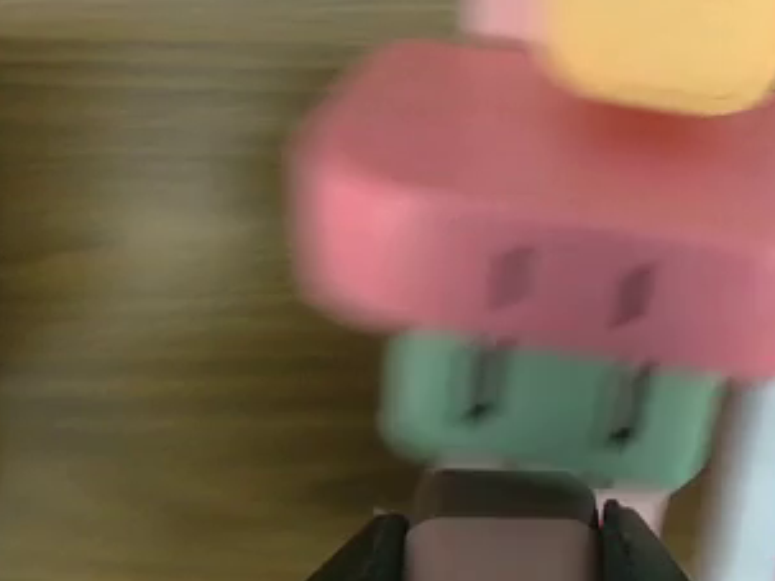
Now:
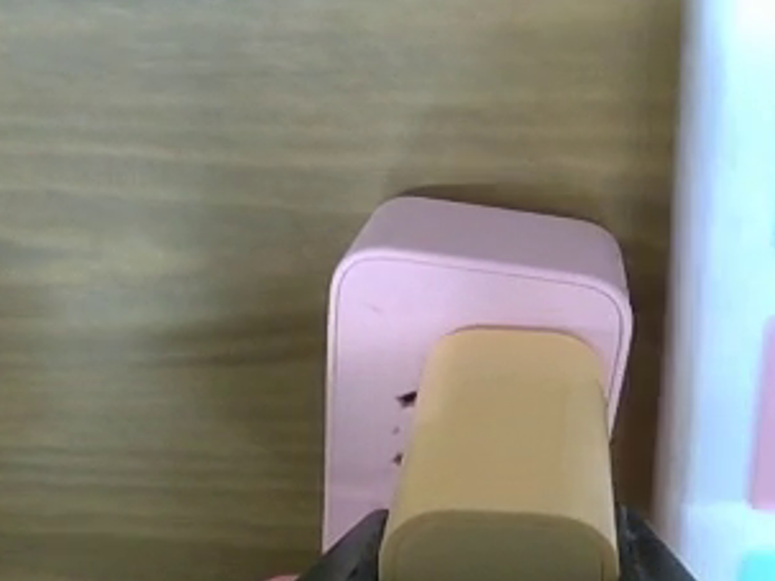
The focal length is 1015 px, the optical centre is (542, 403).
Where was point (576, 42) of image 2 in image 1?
out of view
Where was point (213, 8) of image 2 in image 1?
out of view
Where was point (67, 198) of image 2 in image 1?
out of view
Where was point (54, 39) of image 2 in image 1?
out of view
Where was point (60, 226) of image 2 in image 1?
out of view
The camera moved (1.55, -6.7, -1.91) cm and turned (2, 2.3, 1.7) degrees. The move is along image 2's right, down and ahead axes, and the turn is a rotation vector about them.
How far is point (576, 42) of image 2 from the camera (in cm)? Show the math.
Match in image 1: out of view, so can't triangulate
Estimated depth ≈ 14.7 cm
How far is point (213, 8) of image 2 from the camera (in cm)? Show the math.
Match in image 1: out of view, so can't triangulate
Estimated depth ≈ 15.0 cm
